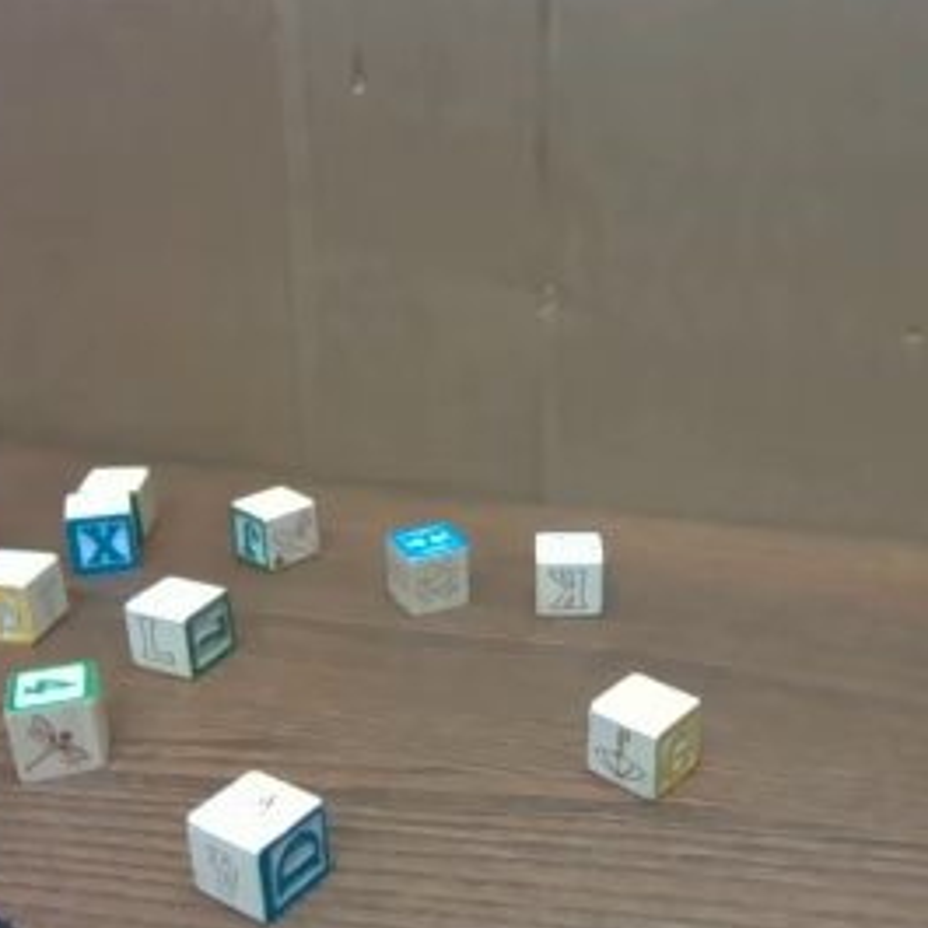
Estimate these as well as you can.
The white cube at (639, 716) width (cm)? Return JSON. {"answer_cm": 3.9}
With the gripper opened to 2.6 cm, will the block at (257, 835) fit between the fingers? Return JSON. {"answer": false}
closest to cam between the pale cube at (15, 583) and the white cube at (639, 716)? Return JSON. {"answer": "white cube"}
